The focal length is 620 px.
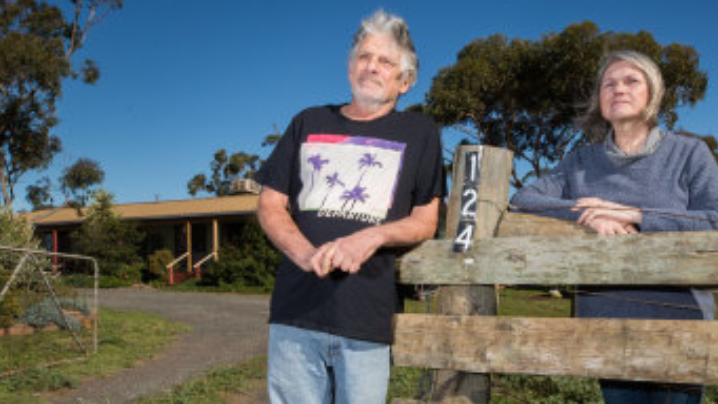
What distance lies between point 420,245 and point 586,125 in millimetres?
973

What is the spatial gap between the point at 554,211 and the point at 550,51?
77.7 feet

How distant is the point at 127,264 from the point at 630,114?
3010cm

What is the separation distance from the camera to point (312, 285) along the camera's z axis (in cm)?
253

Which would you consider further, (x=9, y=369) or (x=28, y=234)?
(x=28, y=234)

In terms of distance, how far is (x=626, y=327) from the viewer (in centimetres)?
208

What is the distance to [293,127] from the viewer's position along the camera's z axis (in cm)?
281

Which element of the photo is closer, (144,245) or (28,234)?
(28,234)

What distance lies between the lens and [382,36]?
273cm

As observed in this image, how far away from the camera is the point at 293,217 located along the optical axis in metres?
2.73

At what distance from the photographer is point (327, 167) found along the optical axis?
265cm

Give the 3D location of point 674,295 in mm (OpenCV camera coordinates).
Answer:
(1241, 372, 2287)

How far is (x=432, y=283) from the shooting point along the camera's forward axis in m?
2.55

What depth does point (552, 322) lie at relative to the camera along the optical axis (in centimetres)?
224

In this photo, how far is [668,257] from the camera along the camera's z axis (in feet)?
6.81

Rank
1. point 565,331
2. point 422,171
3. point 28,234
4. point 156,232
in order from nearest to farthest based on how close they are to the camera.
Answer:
point 565,331 → point 422,171 → point 28,234 → point 156,232

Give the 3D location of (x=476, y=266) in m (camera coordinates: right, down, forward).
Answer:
(0.48, 0.26, 2.47)

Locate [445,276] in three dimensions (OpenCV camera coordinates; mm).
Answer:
(357, 304, 2522)

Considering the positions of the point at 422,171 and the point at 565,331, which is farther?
the point at 422,171

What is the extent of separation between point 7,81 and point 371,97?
29.8 m

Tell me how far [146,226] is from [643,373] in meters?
37.3

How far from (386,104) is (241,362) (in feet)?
24.5

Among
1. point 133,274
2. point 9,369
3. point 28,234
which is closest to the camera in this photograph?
point 9,369
